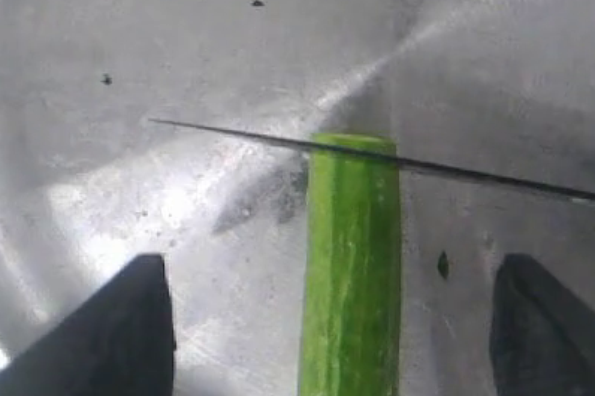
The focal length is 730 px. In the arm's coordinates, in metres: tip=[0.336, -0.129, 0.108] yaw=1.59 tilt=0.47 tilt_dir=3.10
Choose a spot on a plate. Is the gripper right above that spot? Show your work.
Plate: pixel (0, 11)
Where the gripper would land: (321, 261)
Error right in the image ≈ -0.087 m
Error up in the image ≈ 0.067 m
Image right, in the arm's axes = (cos(yaw), sin(yaw)) = (cos(1.59), sin(1.59)) = (-0.019, 1.000)
Image up, in the arm's axes = (-sin(yaw), cos(yaw)) = (-1.000, -0.019)
Move = error right × image right + error up × image up = -0.087 × (-0.019, 1.000) + 0.067 × (-1.000, -0.019) = (-0.065, -0.088) m
Goal = tip + move = (0.336, -0.129) + (-0.065, -0.088) = (0.271, -0.217) m
Distance to move = √((-0.065)² + (-0.088)²) = 0.109 m
Lined up (within 0.02 m)? 0.109 ≥ 0.02, so no
